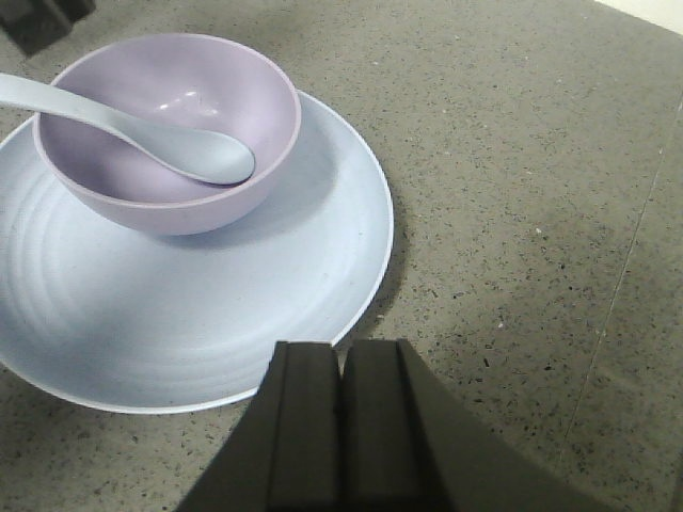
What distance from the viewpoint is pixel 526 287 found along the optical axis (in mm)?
315

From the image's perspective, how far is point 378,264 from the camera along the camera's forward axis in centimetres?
27.7

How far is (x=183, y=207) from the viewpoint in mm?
239

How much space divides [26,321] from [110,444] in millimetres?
72

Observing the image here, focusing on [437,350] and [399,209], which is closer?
[437,350]

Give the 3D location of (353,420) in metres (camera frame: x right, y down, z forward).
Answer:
(0.002, 0.030, 0.087)

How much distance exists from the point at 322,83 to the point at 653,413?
0.979 ft

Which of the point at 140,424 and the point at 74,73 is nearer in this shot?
the point at 140,424

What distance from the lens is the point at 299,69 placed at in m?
0.404

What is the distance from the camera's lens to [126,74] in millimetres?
313

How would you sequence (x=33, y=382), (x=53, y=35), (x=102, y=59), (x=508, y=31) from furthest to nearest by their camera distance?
(x=508, y=31), (x=102, y=59), (x=53, y=35), (x=33, y=382)

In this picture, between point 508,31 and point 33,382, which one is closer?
point 33,382

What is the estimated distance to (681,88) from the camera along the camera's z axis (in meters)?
0.453

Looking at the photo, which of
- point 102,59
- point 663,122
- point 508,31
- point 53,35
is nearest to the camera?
point 53,35

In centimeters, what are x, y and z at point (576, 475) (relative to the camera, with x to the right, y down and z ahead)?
(11.4, 11.4, 25.7)

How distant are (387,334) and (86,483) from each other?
155 millimetres

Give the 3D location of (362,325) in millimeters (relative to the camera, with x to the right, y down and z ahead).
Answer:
(12, 47, 287)

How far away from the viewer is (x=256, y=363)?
0.252 metres

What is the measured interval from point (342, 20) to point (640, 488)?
388 millimetres

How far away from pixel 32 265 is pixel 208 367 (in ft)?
0.358

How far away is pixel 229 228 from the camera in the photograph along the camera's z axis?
30.6 centimetres

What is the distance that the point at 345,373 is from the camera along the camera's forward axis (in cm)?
10.1
